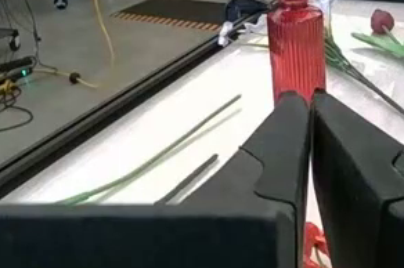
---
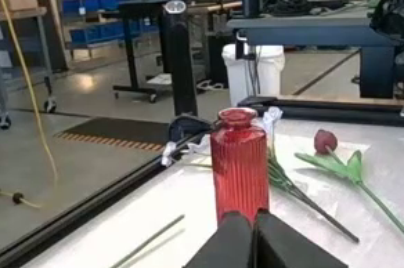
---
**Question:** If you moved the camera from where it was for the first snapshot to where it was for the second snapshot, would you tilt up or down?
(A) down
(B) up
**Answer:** B

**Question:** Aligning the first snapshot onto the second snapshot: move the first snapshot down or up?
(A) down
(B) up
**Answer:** A

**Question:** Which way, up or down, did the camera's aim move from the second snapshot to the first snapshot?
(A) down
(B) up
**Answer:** A

